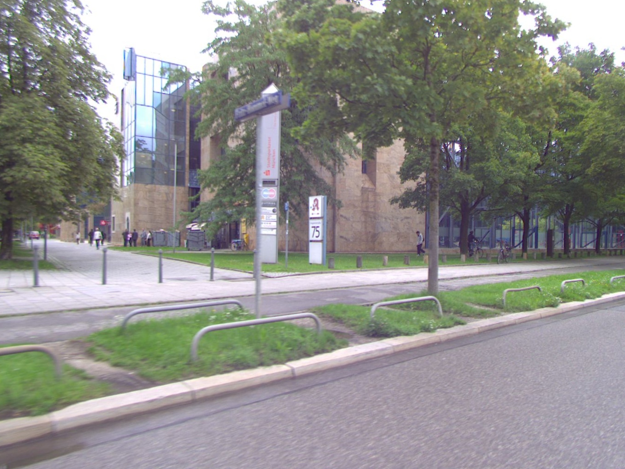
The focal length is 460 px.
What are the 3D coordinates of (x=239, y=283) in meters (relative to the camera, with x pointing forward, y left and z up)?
(11.98, 1.89, -1.24)

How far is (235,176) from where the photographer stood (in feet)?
87.6

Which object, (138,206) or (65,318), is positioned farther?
(138,206)

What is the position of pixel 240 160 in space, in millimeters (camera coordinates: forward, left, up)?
(24565, 3843, 3795)

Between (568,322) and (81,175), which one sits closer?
(568,322)

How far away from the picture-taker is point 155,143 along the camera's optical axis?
4928cm

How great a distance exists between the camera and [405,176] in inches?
979

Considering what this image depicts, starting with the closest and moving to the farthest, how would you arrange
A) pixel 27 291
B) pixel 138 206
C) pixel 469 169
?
pixel 27 291 < pixel 469 169 < pixel 138 206

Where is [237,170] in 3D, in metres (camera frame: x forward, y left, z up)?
(25.00, 4.07, 3.33)

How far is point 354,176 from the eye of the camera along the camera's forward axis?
35.0m

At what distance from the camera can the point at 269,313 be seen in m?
8.15

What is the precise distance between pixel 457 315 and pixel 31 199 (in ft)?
58.6

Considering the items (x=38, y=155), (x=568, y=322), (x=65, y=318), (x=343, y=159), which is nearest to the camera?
(x=65, y=318)

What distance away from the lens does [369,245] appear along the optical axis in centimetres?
3585

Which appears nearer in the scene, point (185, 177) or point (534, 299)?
point (534, 299)

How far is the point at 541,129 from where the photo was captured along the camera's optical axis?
27536mm

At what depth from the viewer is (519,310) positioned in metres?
9.14

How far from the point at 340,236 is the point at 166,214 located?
22.3m

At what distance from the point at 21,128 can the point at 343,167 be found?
72.9 feet

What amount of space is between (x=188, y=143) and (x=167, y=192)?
5663 millimetres

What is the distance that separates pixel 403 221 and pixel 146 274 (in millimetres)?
26350

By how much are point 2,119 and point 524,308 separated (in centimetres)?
1653

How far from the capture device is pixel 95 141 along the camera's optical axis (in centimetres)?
1959
